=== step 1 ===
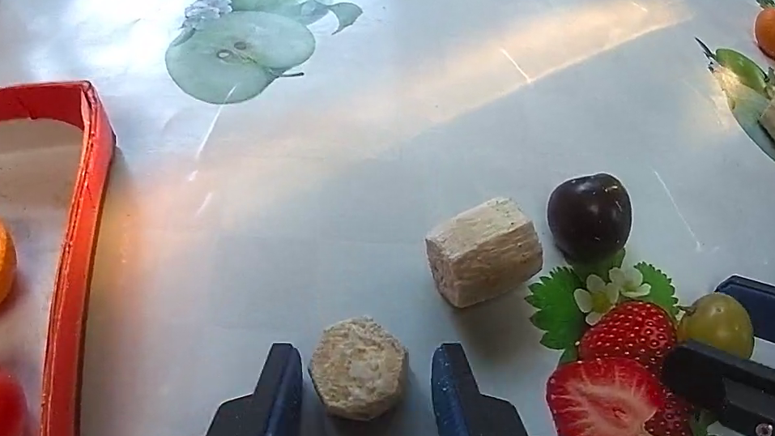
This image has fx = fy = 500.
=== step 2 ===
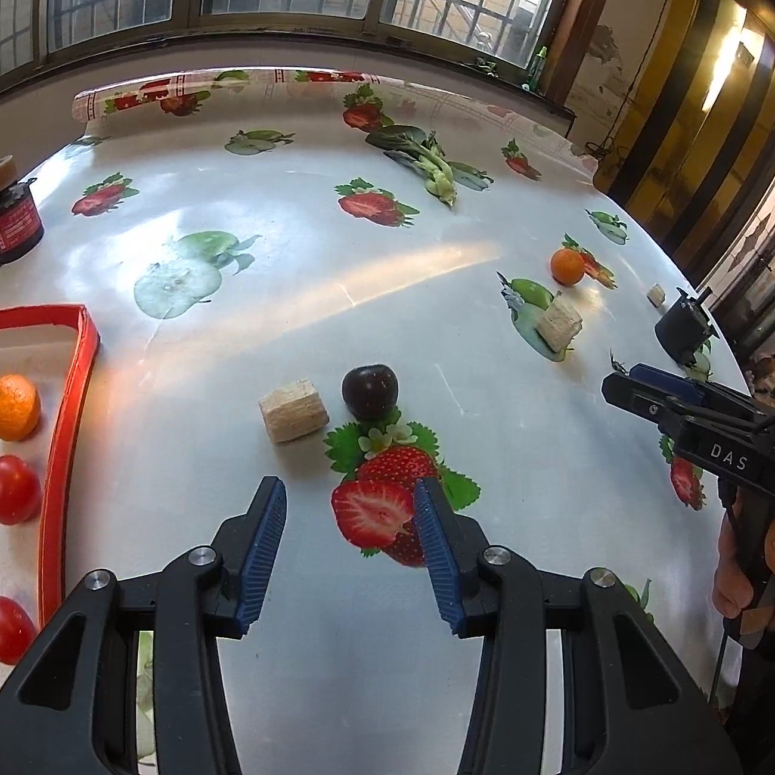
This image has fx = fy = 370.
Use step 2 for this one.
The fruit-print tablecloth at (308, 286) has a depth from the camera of 230 millimeters.
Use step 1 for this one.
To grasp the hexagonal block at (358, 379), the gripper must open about 22 millimeters.
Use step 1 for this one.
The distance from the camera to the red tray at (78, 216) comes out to 115 millimeters.
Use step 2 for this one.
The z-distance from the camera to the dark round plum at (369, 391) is 172 millimeters.
